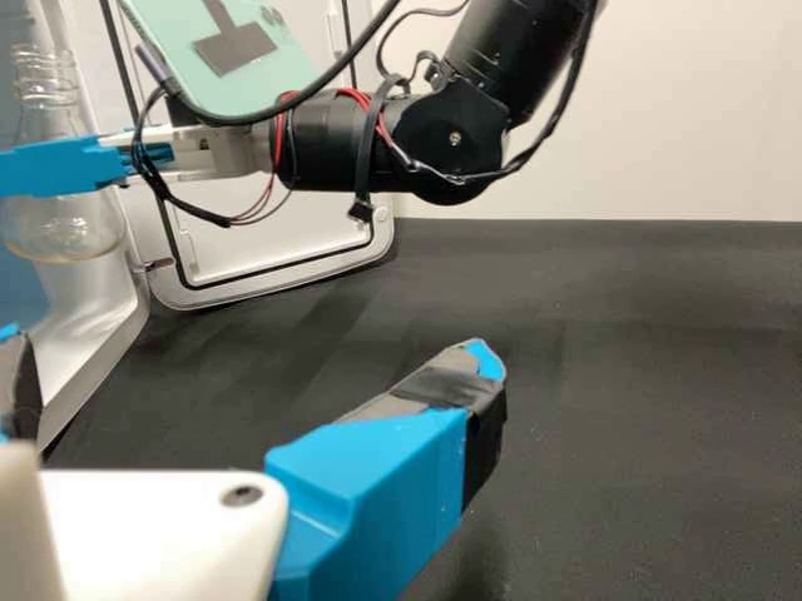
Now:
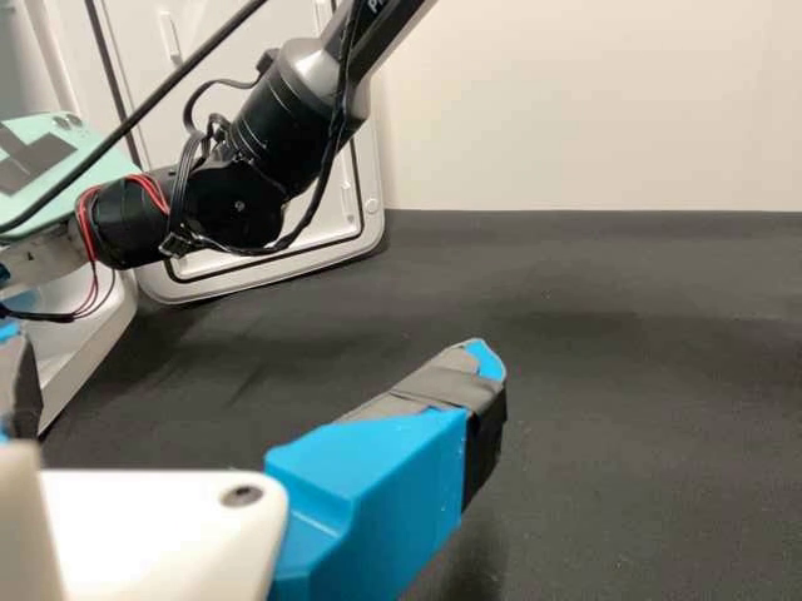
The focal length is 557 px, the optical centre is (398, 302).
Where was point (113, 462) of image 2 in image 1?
[123, 466]
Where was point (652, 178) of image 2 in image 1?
[663, 186]
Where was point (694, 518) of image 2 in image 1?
[706, 528]
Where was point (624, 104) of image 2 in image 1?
[634, 113]
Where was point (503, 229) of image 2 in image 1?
[512, 238]
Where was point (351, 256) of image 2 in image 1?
[360, 263]
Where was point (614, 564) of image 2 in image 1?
[624, 572]
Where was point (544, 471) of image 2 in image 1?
[553, 478]
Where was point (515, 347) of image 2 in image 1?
[524, 354]
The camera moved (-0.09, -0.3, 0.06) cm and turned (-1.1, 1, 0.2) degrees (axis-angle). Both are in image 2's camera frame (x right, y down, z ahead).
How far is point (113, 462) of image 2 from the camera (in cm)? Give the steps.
Same point in image 1: (123, 466)
Lens distortion: small
Without the rotation = (123, 466) rotated by (1.1, -1, -0.2) degrees = (113, 457)
Disparity in y = 457 − 462 = -5 px, too small to triangulate
Estimated depth ≈ 35.6 cm
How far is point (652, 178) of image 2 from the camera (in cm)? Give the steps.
Same point in image 1: (663, 186)
Lens distortion: small
Without the rotation = (663, 186) rotated by (1.1, -1, -0.2) degrees = (652, 175)
Disparity in y = 175 − 178 = -3 px, too small to triangulate
Estimated depth ≈ 66.1 cm
